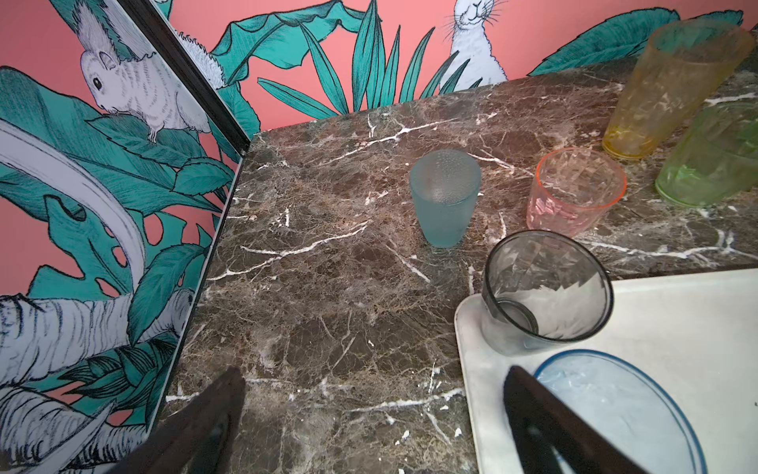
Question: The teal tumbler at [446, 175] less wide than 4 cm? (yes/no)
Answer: No

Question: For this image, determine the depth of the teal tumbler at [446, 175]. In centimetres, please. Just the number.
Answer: 30.5

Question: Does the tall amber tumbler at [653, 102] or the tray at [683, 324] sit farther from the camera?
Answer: tall amber tumbler

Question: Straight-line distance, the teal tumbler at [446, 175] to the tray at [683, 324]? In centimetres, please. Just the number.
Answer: 28.6

